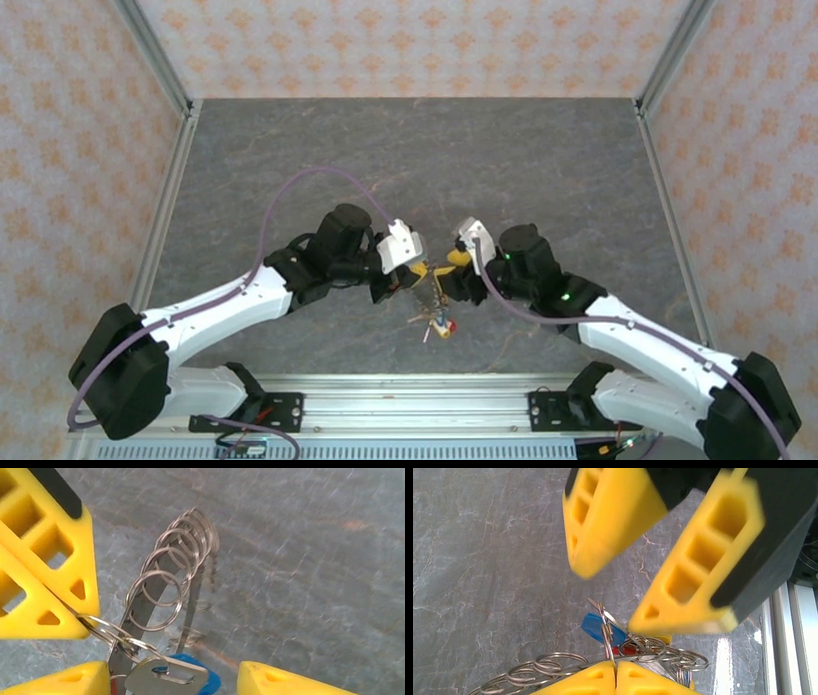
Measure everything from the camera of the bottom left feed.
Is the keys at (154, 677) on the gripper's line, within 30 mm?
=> yes
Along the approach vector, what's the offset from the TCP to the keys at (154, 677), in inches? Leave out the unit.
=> 0.3
